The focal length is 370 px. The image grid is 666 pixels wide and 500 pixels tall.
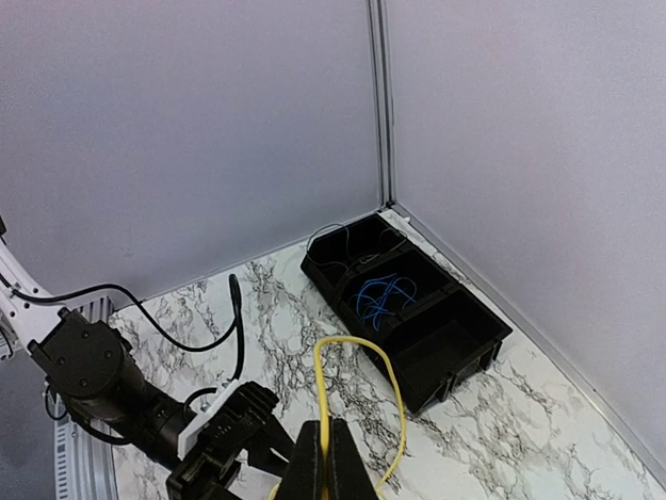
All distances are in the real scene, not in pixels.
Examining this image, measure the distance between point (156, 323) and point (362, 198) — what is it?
0.565m

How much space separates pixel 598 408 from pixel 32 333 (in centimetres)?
72.6

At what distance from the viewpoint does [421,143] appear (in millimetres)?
727

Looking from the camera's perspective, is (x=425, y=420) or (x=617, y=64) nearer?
(x=617, y=64)

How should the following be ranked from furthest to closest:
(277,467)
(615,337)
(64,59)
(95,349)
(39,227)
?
(39,227) > (64,59) > (615,337) > (277,467) > (95,349)

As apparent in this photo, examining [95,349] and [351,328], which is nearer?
[95,349]

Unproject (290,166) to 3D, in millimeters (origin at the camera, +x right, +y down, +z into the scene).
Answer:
(-92, -181, 782)

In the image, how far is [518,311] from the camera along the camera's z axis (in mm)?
605

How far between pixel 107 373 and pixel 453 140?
63.2 centimetres

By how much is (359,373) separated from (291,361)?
4.48 inches

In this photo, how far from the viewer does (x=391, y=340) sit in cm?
53.4

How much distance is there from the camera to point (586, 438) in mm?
399

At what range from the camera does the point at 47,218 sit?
59.0 cm

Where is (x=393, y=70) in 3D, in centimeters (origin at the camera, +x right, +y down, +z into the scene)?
(13.1, -37.9, 71.1)

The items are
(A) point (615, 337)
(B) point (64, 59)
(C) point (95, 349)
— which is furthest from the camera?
(B) point (64, 59)

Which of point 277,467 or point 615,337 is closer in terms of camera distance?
point 277,467

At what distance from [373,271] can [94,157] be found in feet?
1.852

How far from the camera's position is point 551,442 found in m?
0.410

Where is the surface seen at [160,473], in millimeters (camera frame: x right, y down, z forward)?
(-252, 332, 432)

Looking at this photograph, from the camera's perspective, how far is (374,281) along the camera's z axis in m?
0.627

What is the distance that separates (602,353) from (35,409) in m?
1.004

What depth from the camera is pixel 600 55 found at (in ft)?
0.993

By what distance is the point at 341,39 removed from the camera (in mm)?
669
